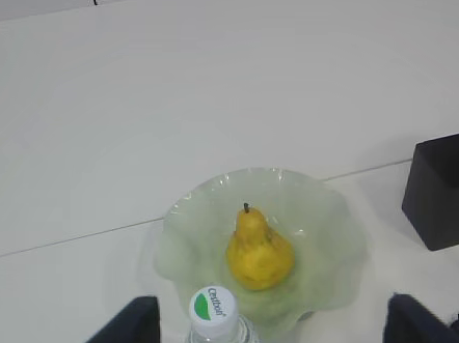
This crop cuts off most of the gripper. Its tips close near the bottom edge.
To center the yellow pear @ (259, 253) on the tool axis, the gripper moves 8 millimeters left and 164 millimeters down.
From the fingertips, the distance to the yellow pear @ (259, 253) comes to 393 millimeters.
